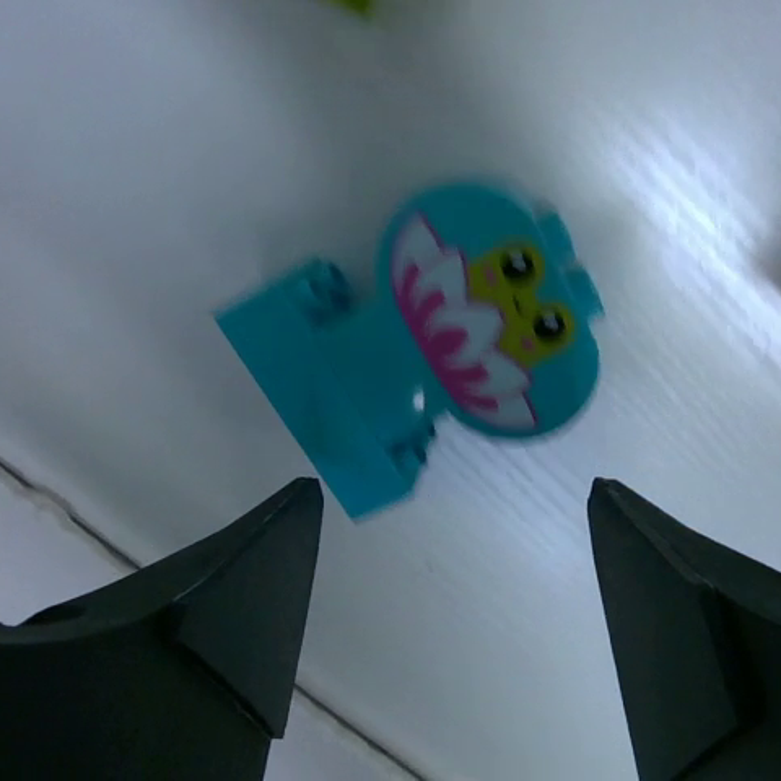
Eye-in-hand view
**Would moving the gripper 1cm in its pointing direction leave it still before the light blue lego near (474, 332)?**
Yes

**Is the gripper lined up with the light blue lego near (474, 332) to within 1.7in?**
Yes

